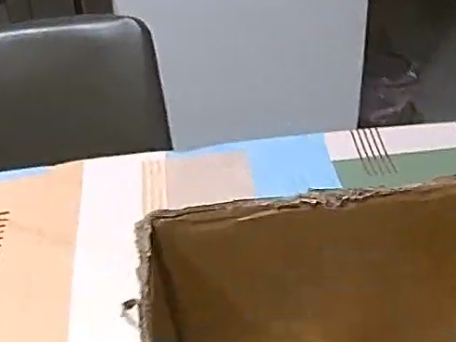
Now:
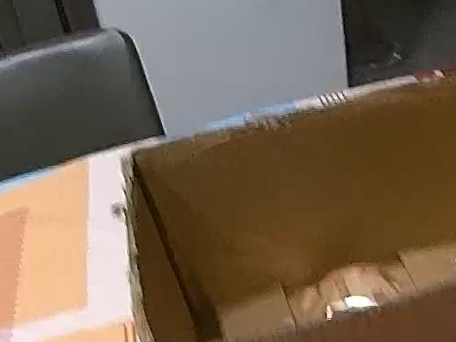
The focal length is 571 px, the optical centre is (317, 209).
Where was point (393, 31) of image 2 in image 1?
[407, 44]
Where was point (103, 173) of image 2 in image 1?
[97, 186]
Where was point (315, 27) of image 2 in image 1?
[336, 34]
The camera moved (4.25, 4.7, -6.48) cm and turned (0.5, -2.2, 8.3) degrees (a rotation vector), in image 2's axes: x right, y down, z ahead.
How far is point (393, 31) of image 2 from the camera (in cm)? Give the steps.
In image 1: (407, 44)
Lens distortion: too large to triangulate
Depth ≈ 257.2 cm
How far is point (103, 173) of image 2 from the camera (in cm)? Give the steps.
In image 1: (97, 186)
Lens distortion: too large to triangulate
Depth ≈ 57.3 cm
